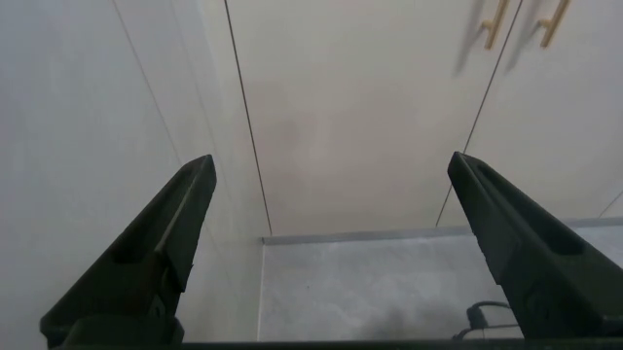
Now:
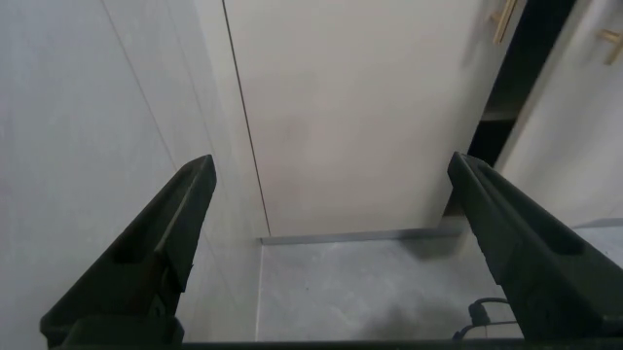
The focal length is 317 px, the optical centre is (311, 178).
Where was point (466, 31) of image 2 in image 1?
[462, 34]
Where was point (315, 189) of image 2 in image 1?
[316, 189]
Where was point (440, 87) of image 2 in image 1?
[437, 89]
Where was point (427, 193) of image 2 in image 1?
[427, 193]
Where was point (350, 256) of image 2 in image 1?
[351, 255]
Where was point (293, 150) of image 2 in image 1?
[294, 150]
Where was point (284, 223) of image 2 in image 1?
[286, 222]
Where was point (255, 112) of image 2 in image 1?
[257, 113]
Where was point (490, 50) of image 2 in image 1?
[485, 52]
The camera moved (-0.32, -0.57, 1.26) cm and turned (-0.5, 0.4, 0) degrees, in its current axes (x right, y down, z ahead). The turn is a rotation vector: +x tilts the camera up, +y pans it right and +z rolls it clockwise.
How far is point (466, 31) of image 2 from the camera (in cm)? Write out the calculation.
Same point in image 1: (462, 34)
Lens distortion: small
Without the rotation = (462, 34) rotated by (0.5, -0.4, 0) degrees = (460, 31)
Shift in x = 460 − 466 = -6 px, too small to triangulate
Depth ≈ 44.4 cm
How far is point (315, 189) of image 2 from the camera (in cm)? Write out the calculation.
Same point in image 1: (316, 189)
Lens distortion: small
Without the rotation = (316, 189) rotated by (0.5, -0.4, 0) degrees = (314, 186)
Shift in y = 186 − 189 = -3 px, too small to triangulate
Depth ≈ 64.4 cm
